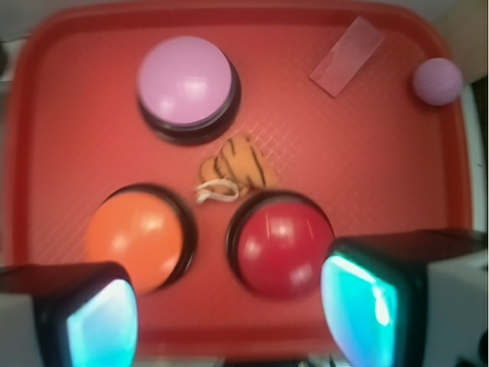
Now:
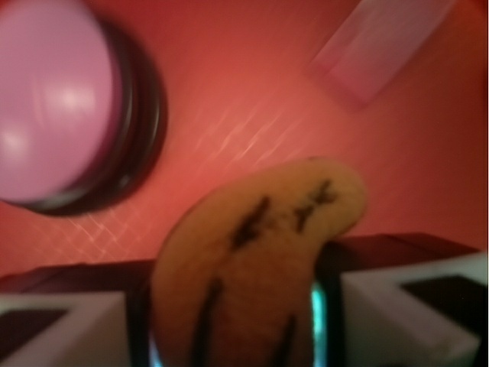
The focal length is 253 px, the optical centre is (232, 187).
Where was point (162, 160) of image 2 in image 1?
[241, 117]
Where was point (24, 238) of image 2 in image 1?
[156, 158]
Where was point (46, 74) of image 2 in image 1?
[201, 66]
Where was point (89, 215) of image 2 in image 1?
[199, 145]
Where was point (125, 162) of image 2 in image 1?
[229, 113]
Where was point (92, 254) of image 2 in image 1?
[199, 167]
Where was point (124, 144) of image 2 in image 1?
[231, 103]
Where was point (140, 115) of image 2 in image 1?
[237, 91]
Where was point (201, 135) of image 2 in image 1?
[262, 105]
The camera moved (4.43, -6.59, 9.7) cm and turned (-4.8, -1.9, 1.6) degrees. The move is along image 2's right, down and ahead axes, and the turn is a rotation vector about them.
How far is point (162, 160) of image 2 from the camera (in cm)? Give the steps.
In image 1: (241, 117)
Lens distortion: small
Without the rotation = (241, 117) rotated by (4.8, 1.9, -1.6) degrees = (247, 93)
Parallax in x = 247 − 162 = 85 px
Pixels from centre = 247 − 232 = 15 px
Depth = (focal length × move right − pixels from centre × move ahead) ÷ parallax = (253 × 4.43 − 15 × 9.7) ÷ 85 = (1120.79 − 145.5) ÷ 85 = 975.29 ÷ 85 = 11.5 cm
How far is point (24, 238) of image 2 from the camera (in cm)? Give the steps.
In image 1: (156, 158)
Lens distortion: too large to triangulate
Estimated depth ≈ 11.6 cm
